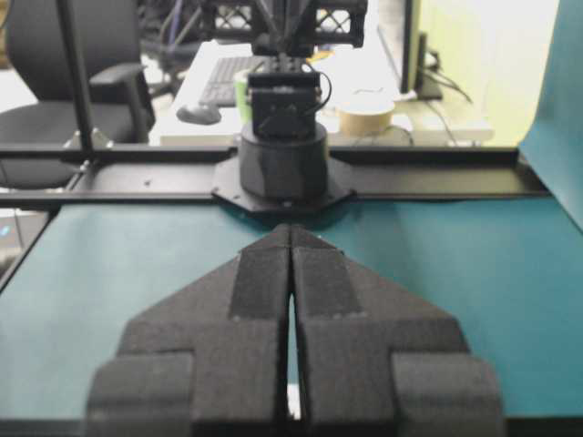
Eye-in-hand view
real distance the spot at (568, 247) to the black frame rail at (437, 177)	161 millimetres
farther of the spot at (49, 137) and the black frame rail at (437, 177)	the spot at (49, 137)
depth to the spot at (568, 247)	483 millimetres
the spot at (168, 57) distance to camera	2939 millimetres
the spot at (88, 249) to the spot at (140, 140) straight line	1056 millimetres
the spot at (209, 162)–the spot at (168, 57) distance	2443 millimetres
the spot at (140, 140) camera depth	1502 millimetres
